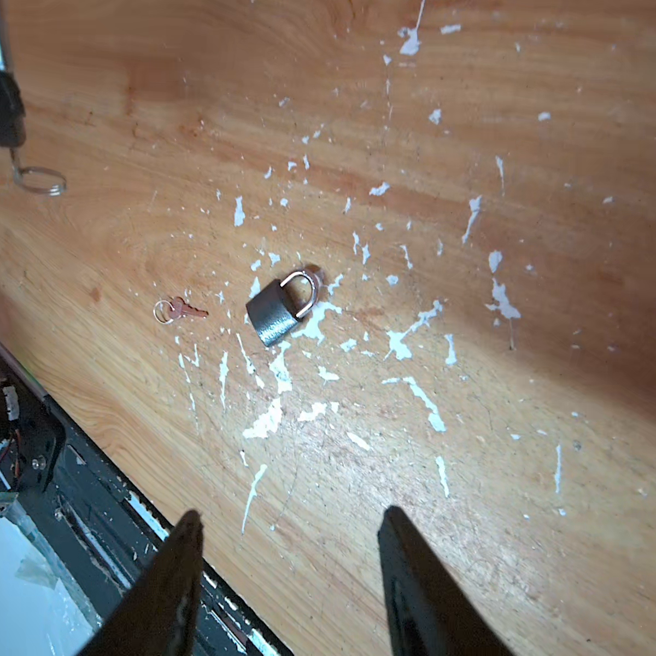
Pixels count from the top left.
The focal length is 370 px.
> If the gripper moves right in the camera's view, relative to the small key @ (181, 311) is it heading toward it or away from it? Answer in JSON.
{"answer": "away from it"}
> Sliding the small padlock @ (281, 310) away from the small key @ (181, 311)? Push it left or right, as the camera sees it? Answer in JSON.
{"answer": "right"}
